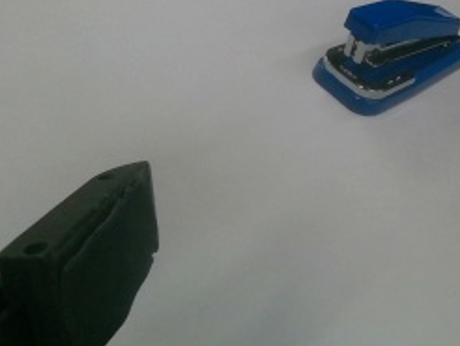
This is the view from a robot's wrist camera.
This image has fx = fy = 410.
Query: More than 16 cm wide: is that true of the stapler near (402,49)?
a. No
b. Yes
Result: a.
Query: Depth to the stapler near (402,49), please.
a. 12 cm
b. 8 cm
c. 19 cm
d. 28 cm
Result: d.
